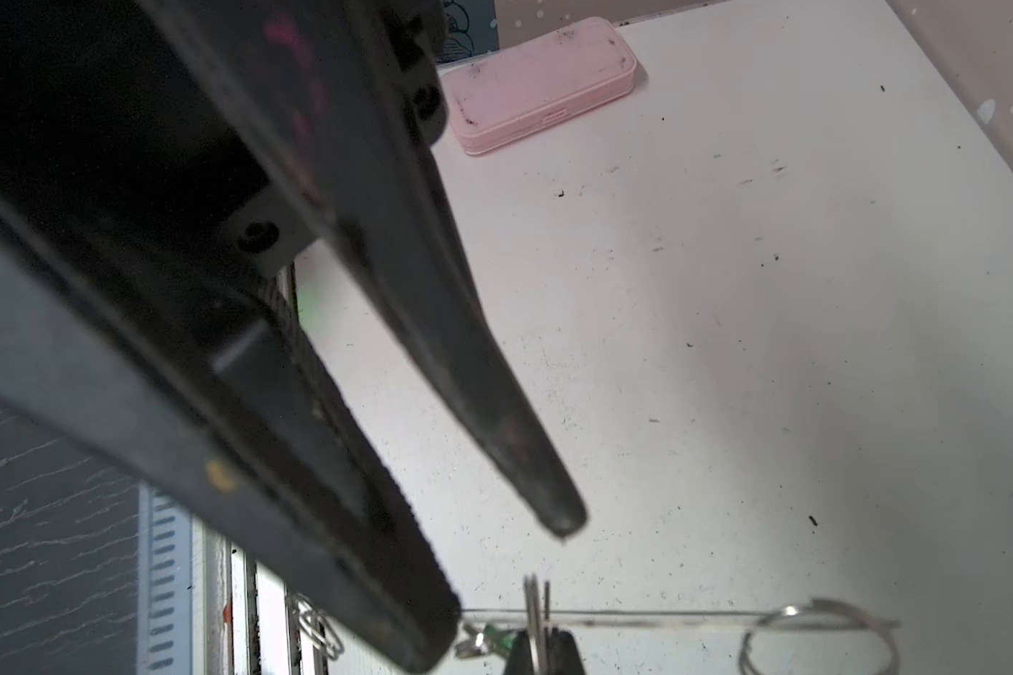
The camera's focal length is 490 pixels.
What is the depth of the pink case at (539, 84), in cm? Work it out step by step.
Real size: about 9.4 cm
Endpoints: (523, 43), (555, 123)
Apparent size = sqrt((555 - 523)^2 + (123 - 43)^2) = 86 px
Distance = focal length * real size / apparent size = 490 * 9.4 / 86 = 53.6 cm
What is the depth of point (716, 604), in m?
0.358
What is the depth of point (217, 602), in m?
0.371
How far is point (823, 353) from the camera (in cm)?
42.2
